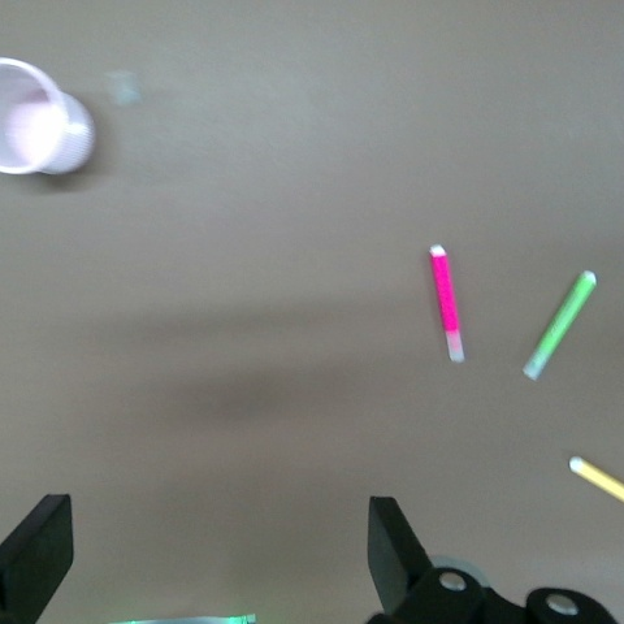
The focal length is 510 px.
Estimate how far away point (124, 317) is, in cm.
55.2
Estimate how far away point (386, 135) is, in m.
0.517
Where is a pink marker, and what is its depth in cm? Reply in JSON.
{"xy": [441, 272], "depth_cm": 54.4}
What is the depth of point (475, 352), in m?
0.577
